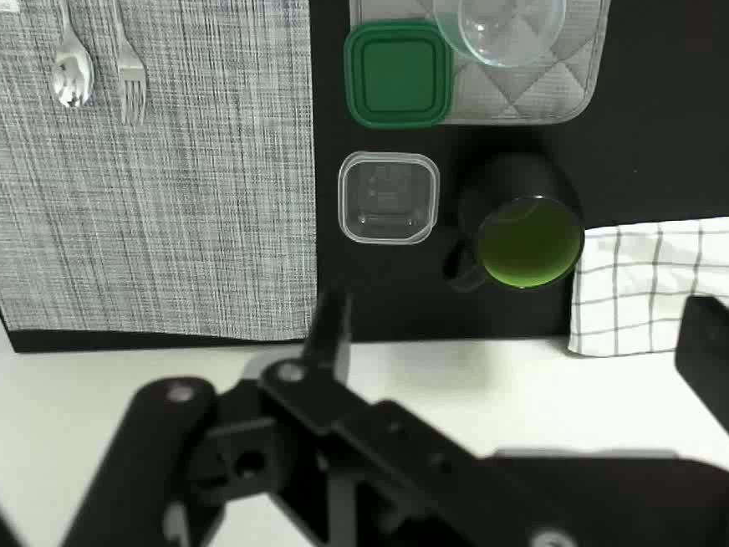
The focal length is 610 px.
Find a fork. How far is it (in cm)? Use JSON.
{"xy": [131, 79], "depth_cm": 52.6}
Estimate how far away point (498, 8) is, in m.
0.49
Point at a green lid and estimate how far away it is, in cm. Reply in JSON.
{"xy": [397, 75], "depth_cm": 51.3}
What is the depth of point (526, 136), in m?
0.55
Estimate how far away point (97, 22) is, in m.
0.50
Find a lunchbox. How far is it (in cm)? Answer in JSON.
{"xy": [388, 199], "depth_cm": 57.2}
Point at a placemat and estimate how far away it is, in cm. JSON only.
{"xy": [190, 195], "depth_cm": 58.4}
